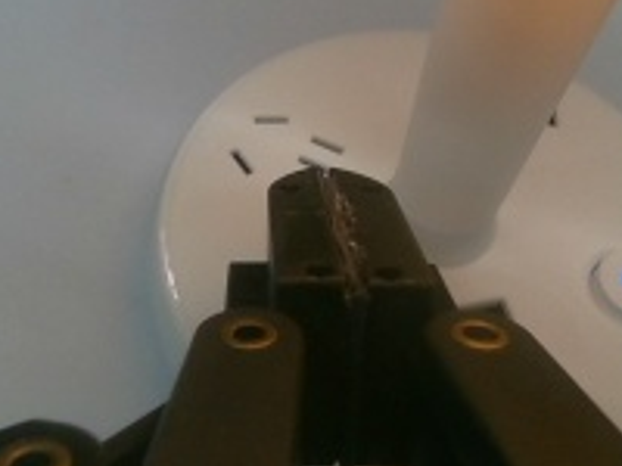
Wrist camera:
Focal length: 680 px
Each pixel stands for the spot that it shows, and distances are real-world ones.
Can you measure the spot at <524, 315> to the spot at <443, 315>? About 6.3cm.
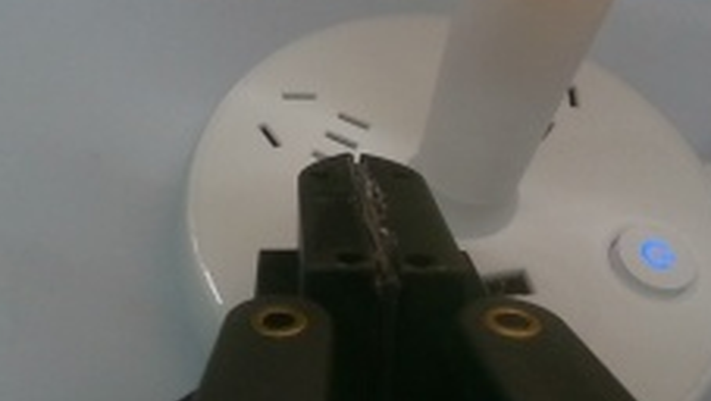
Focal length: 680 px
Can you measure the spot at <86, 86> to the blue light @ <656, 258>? About 15.4cm.
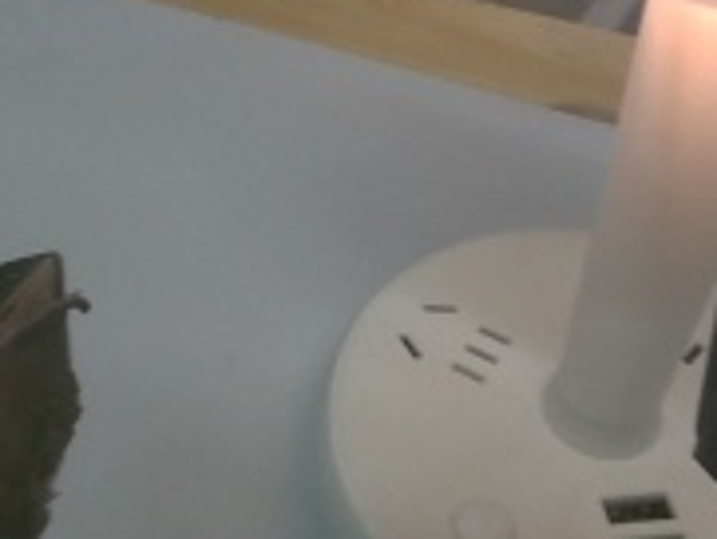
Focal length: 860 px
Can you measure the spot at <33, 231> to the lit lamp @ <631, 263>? About 18.9cm.
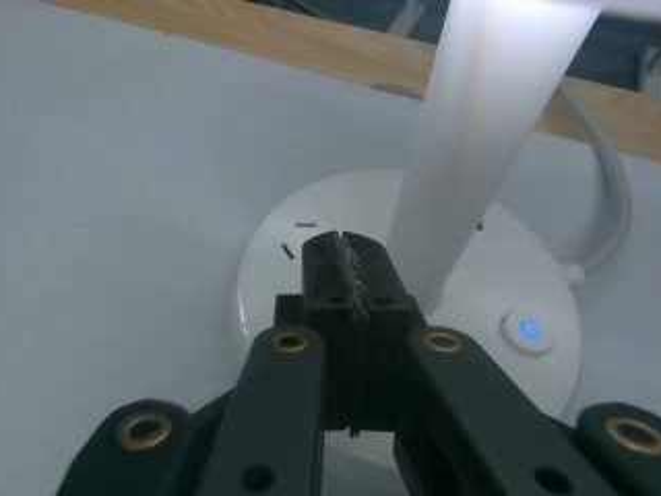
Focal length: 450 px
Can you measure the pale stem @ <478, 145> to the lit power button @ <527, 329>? About 8.1cm.
